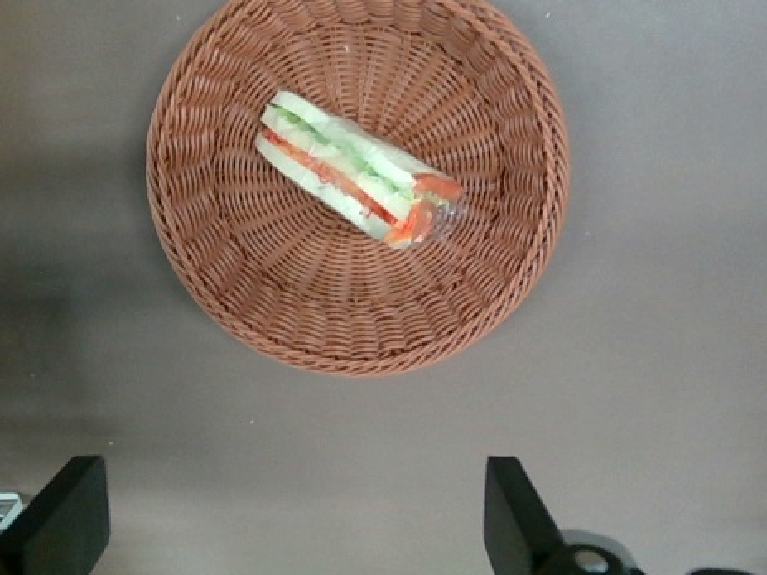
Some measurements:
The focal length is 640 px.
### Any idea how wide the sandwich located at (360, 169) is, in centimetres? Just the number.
5.2

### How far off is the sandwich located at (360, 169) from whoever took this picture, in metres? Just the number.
0.399

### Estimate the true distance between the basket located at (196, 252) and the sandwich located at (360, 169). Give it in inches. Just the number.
6.1

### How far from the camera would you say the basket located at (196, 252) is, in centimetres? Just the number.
48.3

